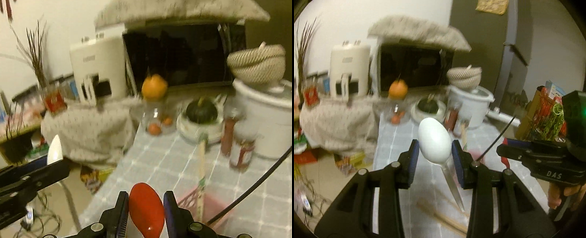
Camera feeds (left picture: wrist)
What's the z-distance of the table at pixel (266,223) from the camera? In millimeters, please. 210 millimeters from the camera.
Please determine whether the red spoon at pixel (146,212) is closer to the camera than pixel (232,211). yes
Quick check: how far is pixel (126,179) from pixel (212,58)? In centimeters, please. Straight line: 48.5 centimeters.
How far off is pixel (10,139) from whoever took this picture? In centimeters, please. Around 75.1 centimeters.
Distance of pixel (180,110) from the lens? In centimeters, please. Around 57.4 centimeters.
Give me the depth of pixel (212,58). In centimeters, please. Close to 52.1 centimeters.
